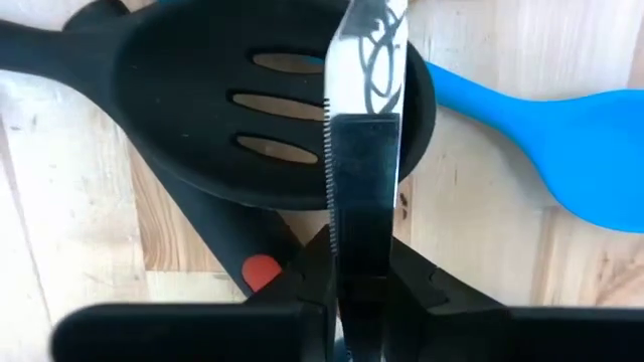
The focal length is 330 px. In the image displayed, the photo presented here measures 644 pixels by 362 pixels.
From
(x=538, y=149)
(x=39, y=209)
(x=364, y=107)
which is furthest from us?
(x=39, y=209)

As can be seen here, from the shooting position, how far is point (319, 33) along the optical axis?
8.7 centimetres

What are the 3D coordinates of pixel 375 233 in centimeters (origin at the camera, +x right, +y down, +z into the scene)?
(1.2, 1.1, 7.4)

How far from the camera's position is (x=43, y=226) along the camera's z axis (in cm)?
12.7

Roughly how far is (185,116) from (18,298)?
4.69 inches

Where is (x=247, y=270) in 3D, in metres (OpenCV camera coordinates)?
(-0.025, 0.029, 0.106)

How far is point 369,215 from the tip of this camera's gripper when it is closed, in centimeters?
3.9

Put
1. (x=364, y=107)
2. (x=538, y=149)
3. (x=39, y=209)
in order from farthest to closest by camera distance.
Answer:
1. (x=39, y=209)
2. (x=538, y=149)
3. (x=364, y=107)

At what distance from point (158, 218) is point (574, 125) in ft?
0.49

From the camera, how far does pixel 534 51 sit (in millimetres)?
108

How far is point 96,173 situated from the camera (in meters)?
0.12

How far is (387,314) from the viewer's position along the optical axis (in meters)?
0.08

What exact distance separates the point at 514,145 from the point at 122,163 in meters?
0.14

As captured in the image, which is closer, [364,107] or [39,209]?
[364,107]

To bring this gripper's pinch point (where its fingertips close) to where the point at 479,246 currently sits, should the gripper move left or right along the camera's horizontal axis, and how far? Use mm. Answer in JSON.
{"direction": "right", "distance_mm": 50}

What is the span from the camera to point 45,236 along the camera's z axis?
12.8 cm

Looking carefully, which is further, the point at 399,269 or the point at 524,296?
the point at 524,296

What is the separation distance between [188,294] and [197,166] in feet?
0.23

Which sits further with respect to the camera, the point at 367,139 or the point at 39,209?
the point at 39,209

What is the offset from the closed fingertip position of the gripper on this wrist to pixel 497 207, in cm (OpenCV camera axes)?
(5.5, -0.9, 1.3)

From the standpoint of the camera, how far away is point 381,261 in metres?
0.08

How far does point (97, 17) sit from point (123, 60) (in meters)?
0.02

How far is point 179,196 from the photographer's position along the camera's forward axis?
0.10 m

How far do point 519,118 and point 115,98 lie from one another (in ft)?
0.39

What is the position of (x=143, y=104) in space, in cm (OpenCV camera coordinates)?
(-4.8, -2.1, 8.7)

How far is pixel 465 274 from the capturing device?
5.06 inches

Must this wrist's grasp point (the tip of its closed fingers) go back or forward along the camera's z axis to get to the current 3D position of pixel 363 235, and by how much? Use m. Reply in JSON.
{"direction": "back", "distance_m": 0.035}
